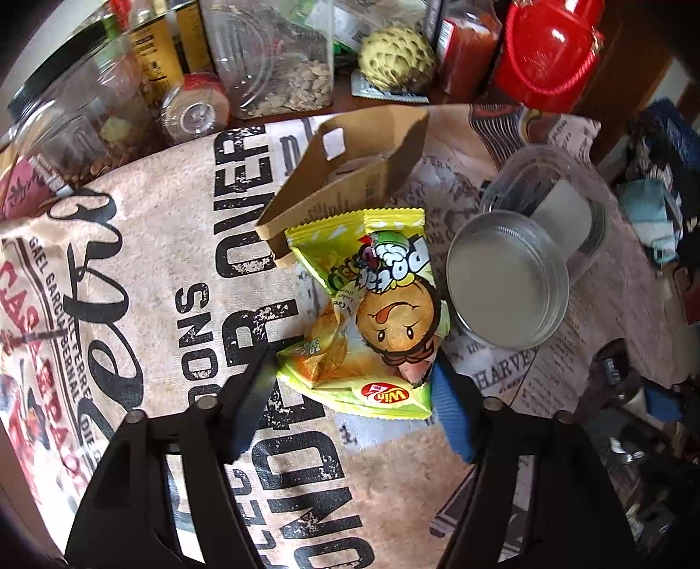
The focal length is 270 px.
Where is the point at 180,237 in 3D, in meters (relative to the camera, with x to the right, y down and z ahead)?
(-0.100, -0.026, 0.135)

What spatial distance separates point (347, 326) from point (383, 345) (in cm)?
1.5

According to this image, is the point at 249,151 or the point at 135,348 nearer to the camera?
the point at 135,348

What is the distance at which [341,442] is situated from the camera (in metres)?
0.10

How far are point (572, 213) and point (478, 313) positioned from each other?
81mm

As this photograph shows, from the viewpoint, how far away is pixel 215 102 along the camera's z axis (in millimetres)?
144

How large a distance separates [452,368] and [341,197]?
84mm

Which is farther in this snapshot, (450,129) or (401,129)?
(450,129)

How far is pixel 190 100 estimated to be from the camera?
133 millimetres

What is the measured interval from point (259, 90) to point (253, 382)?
195mm

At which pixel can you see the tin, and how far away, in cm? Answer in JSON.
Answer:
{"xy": [508, 280], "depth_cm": 12.4}

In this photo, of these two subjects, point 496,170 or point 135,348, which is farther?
point 496,170

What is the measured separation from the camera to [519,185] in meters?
0.12

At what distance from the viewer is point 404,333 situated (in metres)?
0.10

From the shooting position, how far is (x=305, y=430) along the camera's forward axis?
0.11 meters

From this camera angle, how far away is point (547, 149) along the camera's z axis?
0.337 ft

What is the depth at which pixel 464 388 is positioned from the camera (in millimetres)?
82

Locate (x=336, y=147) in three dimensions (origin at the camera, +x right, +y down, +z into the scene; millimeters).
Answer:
(-9, -86, 157)
